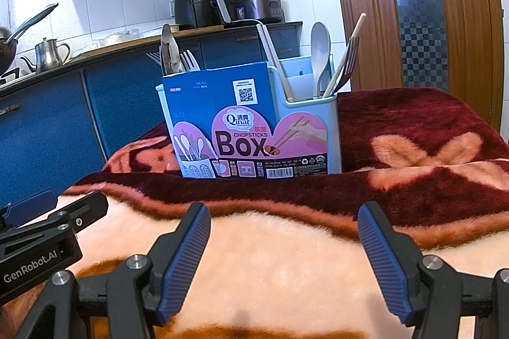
I need the width of the box @ column 231, row 122.
4.4 in
what's the real distance the box @ column 231, row 122 to the blanket @ column 285, row 322
7.3 in
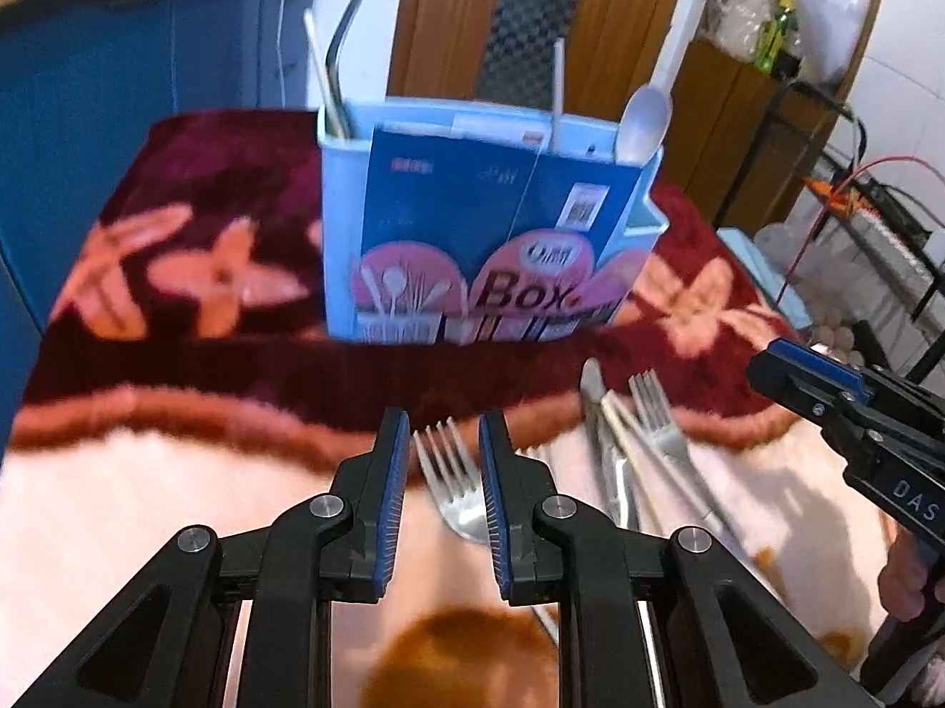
I need the width of the blue divided utensil box.
5.0 in
what's the real distance the blue divided utensil box @ column 419, row 258 to the fork @ column 451, row 474
3.7 in
